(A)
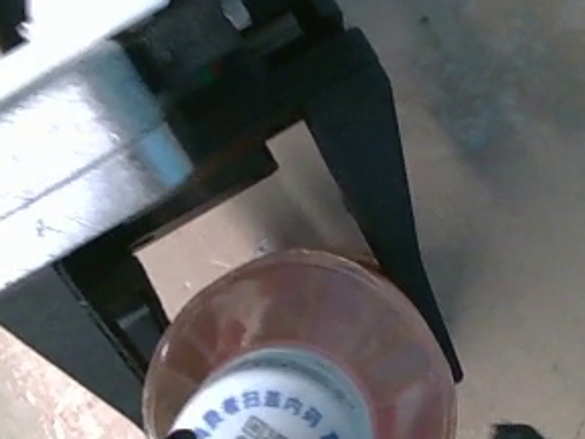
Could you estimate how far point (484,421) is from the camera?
about 291 millimeters
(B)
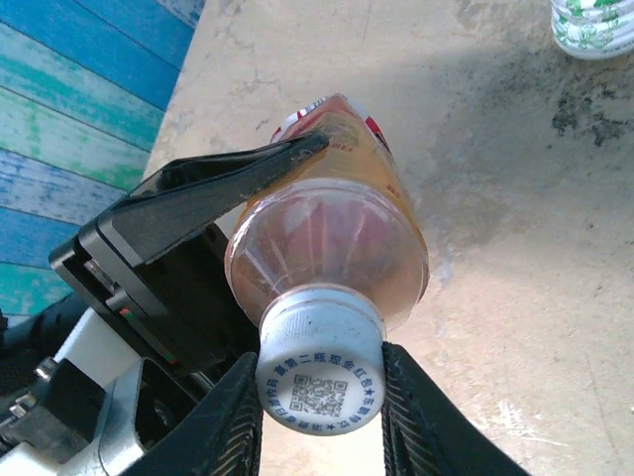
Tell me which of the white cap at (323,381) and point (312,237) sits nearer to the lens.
the white cap at (323,381)
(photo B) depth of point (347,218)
about 112 millimeters
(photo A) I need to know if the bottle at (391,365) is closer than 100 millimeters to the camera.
no
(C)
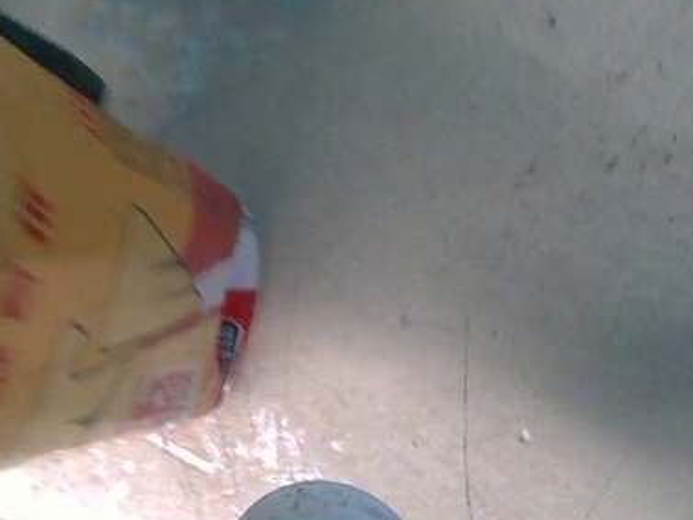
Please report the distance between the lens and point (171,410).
about 141 millimeters
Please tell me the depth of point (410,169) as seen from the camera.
about 202 millimeters
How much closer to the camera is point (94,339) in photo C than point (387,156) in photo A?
84 millimeters
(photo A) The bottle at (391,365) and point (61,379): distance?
about 198 millimeters
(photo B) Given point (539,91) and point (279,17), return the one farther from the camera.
point (279,17)
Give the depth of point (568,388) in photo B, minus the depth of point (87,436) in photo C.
136 millimeters
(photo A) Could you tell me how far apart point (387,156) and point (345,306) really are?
about 39 millimeters
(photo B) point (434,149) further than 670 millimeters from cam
no
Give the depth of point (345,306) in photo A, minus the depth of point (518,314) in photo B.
-108 millimeters
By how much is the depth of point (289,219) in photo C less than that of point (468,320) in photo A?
93 millimeters
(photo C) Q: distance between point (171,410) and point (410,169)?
about 97 millimeters
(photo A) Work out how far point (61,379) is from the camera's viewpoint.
about 318 millimeters
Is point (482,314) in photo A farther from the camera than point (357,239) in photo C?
yes
